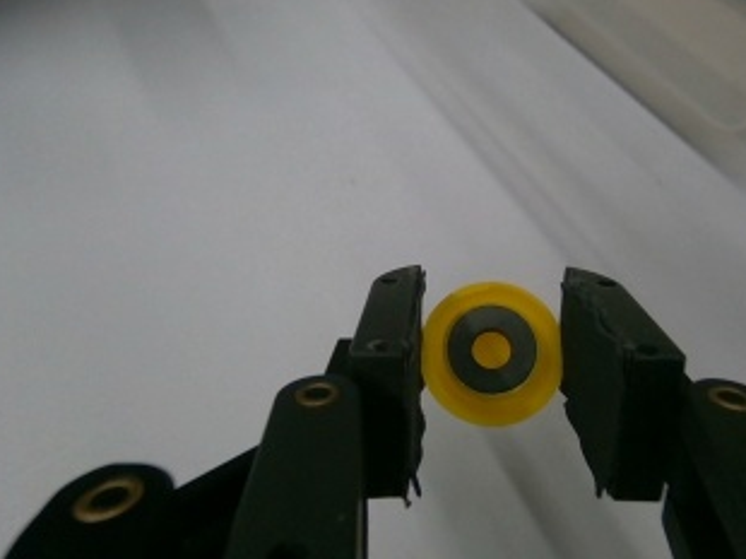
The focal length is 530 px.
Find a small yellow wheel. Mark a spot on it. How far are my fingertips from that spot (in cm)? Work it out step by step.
Where the fingertips would meet: at (481, 300), depth ~ 11.2 cm
Small yellow wheel: at (492, 352), depth ~ 8.6 cm
Forward = object depth - fingertip depth = 8.6 - 11.2 = -2.6 cm
Right of the fingertips ~ 0.0 cm
Down from the fingertips ~ 0.7 cm
Total distance = sqrt(forward**2 + right**2 + down**2) = sqrt((-2.6)**2 + 0.0**2 + 0.7**2) = 2.7 cm
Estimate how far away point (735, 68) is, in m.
0.20
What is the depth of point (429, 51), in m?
0.22
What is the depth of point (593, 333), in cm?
7.9
